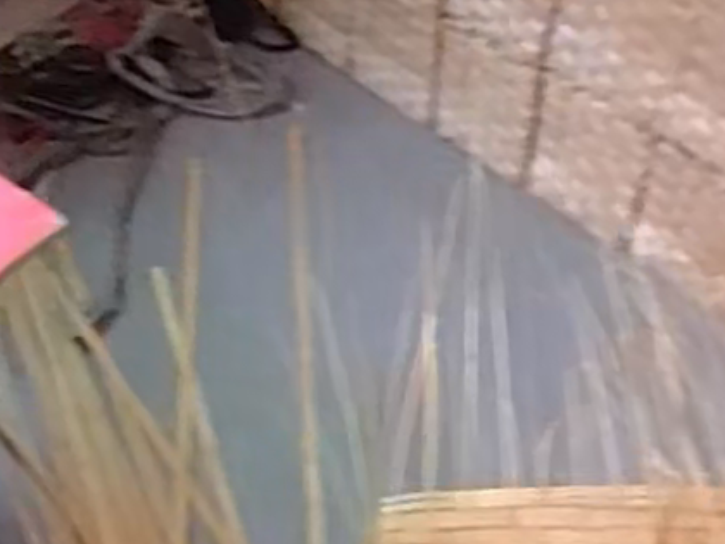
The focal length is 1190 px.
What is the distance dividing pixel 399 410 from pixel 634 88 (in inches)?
20.45

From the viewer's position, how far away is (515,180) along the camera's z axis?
1.813 m

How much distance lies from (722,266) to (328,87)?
735mm

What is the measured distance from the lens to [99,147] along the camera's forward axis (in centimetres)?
191.6

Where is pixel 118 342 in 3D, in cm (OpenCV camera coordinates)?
(-33.9, 9.8, 163.8)

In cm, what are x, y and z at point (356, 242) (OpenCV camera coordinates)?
(-0.9, -4.1, 170.2)

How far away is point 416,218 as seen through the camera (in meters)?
1.710

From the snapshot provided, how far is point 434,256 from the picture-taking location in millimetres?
1654

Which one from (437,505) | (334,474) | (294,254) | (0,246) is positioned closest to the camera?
(0,246)

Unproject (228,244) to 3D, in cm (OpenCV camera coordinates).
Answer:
(-19.5, -4.0, 173.7)

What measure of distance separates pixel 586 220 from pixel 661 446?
1.302 ft

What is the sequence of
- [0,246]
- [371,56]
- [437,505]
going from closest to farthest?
[0,246] < [437,505] < [371,56]

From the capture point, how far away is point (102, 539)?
1419 millimetres

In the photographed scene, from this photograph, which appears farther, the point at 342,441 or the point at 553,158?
the point at 553,158

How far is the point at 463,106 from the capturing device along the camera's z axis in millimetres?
1830

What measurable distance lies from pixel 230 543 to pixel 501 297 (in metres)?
0.491

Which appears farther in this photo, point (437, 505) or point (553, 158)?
point (553, 158)

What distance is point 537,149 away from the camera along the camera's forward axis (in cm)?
176.6

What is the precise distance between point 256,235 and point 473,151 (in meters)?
0.371

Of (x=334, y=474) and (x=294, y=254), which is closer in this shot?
(x=334, y=474)

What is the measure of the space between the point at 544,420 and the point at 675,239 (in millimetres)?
318

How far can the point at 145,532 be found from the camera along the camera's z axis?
143.7 cm

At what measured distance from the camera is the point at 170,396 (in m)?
1.565
